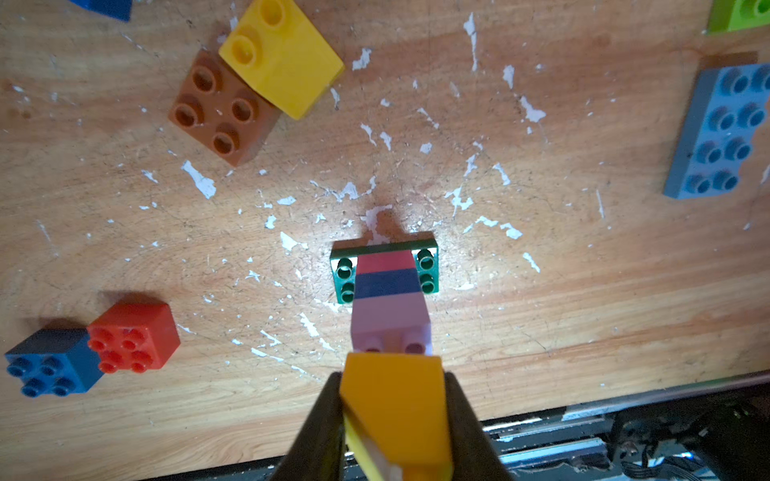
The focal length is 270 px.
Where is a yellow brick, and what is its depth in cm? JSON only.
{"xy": [276, 51], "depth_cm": 9.9}
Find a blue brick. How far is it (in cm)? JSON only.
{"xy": [696, 172], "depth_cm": 15.1}
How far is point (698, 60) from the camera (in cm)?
13.7
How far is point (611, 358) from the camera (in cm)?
21.9
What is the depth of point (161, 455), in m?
0.22
